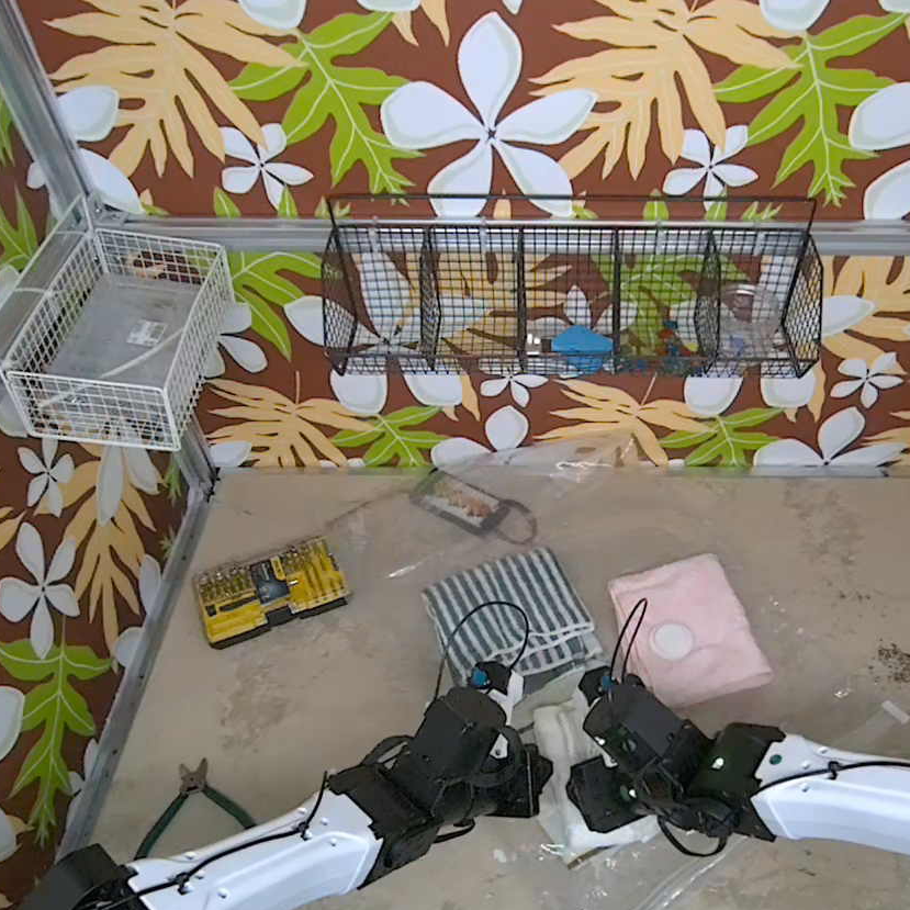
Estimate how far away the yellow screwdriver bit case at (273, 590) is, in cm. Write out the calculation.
Endpoints: (202, 613), (344, 566)
Real size ≈ 18.8 cm
Size in pixels = √((344 - 202)² + (613 - 566)²) = 150 px
Focal length ≈ 800 px
Distance = focal length · real size / size in pixels = 800 · 18.8 / 150 = 100.3 cm
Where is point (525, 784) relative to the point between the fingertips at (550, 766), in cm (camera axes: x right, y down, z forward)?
-2.4, -1.2, -10.5
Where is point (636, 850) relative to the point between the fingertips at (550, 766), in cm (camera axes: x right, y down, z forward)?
9.3, 9.6, 1.9
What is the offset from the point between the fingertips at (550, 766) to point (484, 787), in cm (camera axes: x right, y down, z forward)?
-6.0, -1.7, -13.4
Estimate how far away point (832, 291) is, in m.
1.031
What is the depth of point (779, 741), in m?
0.614
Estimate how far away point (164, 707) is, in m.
1.017
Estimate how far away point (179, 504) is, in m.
1.225
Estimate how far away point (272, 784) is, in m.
0.920
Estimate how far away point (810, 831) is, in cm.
57.8
